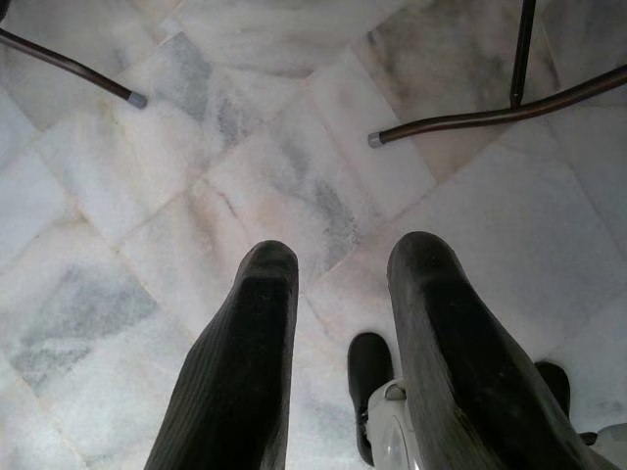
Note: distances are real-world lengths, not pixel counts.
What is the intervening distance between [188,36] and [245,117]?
20.9cm

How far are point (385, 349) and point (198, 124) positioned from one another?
50.5cm

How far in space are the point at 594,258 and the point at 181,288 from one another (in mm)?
694

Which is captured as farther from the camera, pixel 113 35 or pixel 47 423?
pixel 113 35

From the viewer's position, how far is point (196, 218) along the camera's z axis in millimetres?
691

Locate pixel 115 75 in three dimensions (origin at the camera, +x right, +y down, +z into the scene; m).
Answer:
(-0.381, -0.300, 0.746)

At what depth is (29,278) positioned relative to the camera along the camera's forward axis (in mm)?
689

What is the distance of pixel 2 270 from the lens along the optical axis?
0.697 m

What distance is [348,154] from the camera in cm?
69.7

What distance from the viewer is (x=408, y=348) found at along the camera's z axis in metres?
0.079

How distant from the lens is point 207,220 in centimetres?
68.9

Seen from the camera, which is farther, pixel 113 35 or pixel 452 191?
pixel 113 35

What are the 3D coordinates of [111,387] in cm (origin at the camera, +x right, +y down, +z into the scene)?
(-34.2, 25.2, 65.7)

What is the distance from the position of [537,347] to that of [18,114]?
40.03 inches

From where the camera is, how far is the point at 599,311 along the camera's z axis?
647 mm

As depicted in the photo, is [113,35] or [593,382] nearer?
[593,382]

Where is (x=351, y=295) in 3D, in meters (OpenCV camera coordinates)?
(0.056, 0.100, 0.663)

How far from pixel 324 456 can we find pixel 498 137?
60.6 centimetres

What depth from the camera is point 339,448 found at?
62.9 centimetres

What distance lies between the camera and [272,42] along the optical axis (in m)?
0.744

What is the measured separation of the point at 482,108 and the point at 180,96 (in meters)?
0.541
